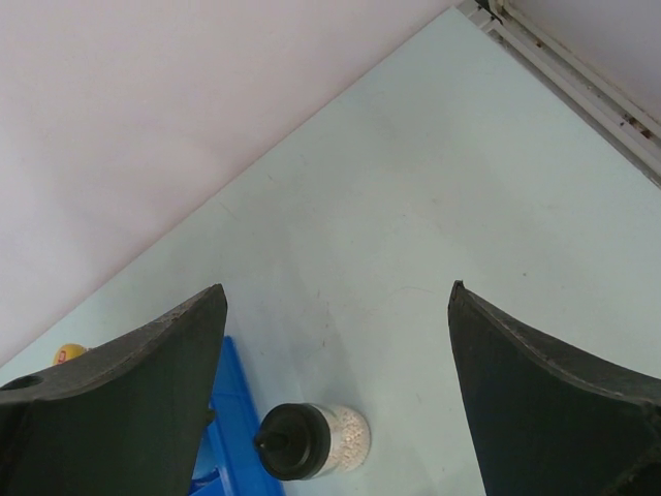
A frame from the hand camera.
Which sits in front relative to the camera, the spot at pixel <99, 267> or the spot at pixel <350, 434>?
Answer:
spot at pixel <350, 434>
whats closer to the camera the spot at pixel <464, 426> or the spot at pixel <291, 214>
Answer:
spot at pixel <464, 426>
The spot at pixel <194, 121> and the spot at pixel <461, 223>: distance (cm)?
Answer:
36.8
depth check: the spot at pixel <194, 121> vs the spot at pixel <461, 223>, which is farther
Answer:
spot at pixel <194, 121>
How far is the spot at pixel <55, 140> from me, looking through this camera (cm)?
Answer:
53.9
